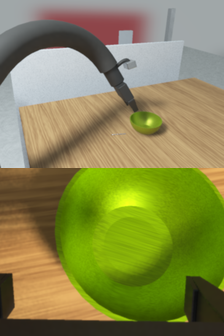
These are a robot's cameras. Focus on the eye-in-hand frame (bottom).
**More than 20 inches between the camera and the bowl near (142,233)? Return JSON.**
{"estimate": false}

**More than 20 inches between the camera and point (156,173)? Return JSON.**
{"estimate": false}

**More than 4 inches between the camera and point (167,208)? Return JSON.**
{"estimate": true}

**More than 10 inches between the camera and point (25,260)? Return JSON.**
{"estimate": false}

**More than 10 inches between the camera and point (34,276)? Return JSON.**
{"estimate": false}

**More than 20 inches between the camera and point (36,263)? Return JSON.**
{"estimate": false}

